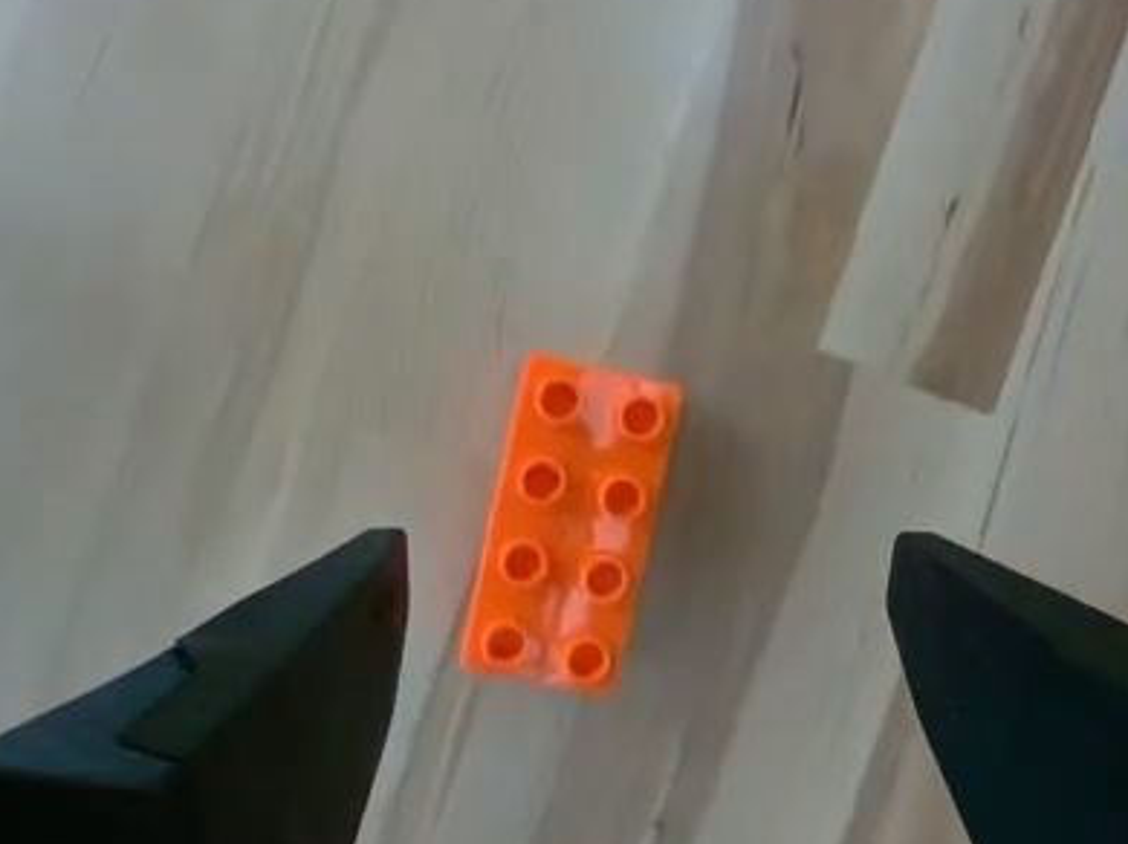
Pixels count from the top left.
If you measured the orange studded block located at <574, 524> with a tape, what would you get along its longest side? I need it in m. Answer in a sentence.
Measured end to end, the orange studded block located at <574, 524> is approximately 0.063 m.
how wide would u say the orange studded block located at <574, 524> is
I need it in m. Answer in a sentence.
For the orange studded block located at <574, 524>, the width is 0.032 m.
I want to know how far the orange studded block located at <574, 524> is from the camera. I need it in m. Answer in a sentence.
The orange studded block located at <574, 524> has a depth from the camera of 0.184 m.
